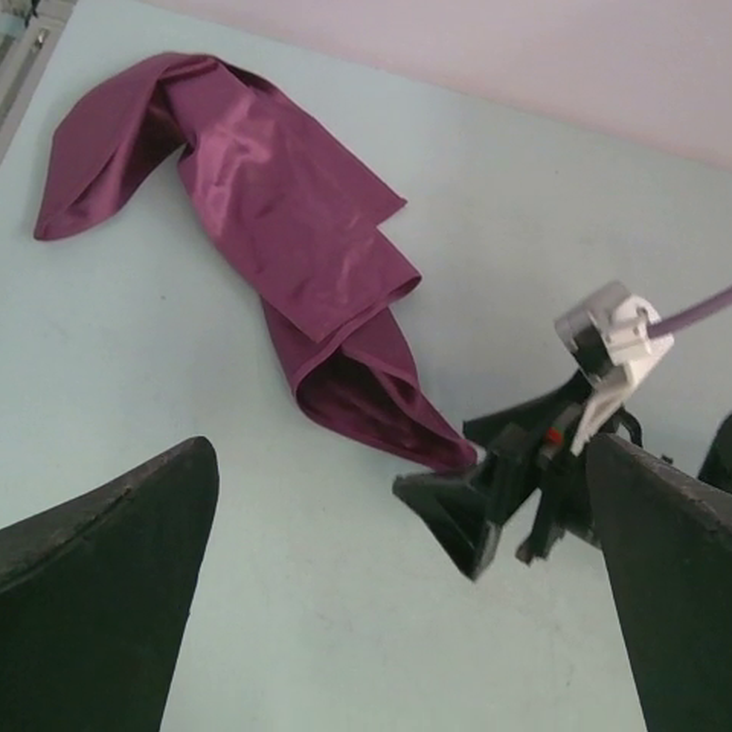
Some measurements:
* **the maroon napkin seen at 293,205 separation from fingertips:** 432 mm.
